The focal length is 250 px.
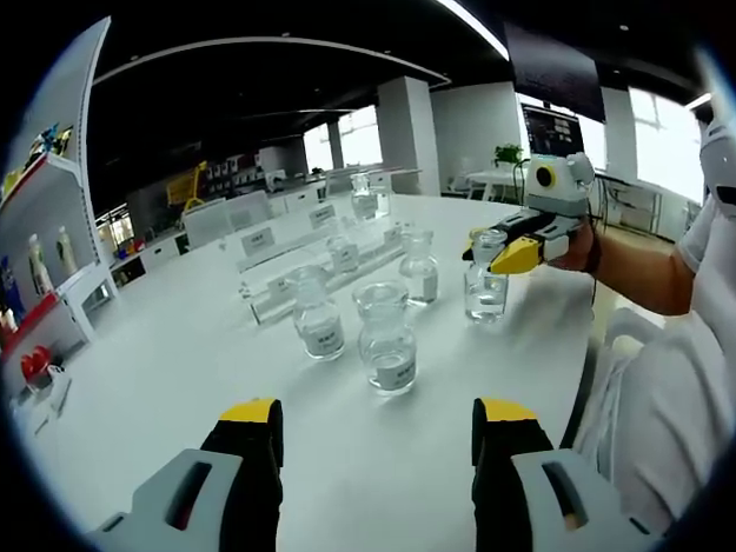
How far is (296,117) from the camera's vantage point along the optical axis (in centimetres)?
508.4

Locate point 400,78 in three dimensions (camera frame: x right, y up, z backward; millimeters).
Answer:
(532, 3449, -3300)

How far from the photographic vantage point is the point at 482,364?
0.669ft

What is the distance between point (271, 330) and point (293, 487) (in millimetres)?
212

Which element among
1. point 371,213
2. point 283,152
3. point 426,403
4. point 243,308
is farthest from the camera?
point 283,152

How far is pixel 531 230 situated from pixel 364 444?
0.278 m

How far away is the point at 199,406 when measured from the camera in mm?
189

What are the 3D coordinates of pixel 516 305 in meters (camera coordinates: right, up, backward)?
(0.185, -0.036, -0.271)

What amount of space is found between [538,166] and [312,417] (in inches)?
13.49

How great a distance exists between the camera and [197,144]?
4200 millimetres

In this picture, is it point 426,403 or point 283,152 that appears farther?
point 283,152

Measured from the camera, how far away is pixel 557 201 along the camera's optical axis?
0.685 feet

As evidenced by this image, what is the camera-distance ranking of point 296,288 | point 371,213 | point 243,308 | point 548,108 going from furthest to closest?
1. point 548,108
2. point 371,213
3. point 243,308
4. point 296,288

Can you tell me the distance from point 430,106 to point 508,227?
473.5 centimetres

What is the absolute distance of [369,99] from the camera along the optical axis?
4386 millimetres

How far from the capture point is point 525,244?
0.190 metres

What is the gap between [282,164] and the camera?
18.216 feet

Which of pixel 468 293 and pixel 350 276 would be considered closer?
pixel 468 293

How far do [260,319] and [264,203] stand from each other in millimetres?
973

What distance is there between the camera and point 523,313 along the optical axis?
0.255 m

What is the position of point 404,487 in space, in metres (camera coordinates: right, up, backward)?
(0.022, -0.137, -0.117)

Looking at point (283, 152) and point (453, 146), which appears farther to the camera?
point (283, 152)

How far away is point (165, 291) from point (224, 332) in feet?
1.306
